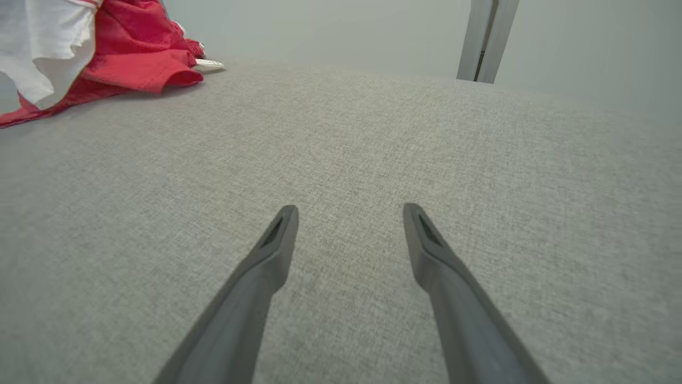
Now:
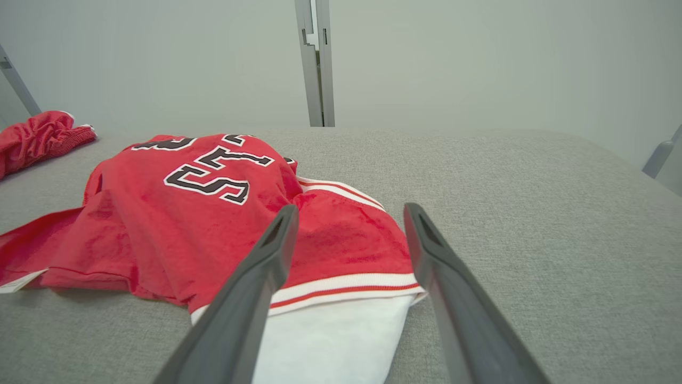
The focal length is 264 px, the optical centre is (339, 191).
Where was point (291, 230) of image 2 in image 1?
on the gripper
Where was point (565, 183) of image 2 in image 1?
out of view
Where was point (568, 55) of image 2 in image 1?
out of view
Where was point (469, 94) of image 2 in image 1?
out of view
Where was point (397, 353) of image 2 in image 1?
out of view
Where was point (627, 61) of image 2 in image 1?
out of view
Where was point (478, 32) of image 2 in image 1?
out of view
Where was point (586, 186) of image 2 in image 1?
out of view
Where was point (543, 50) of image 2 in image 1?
out of view
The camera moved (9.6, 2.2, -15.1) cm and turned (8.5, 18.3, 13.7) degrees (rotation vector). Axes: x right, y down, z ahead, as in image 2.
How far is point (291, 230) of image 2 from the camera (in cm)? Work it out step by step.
Match in image 1: it moves with the camera, so can't triangulate
Estimated depth ≈ 9.8 cm
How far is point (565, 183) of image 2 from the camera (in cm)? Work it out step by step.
Match in image 1: out of view, so can't triangulate
Estimated depth ≈ 30.2 cm
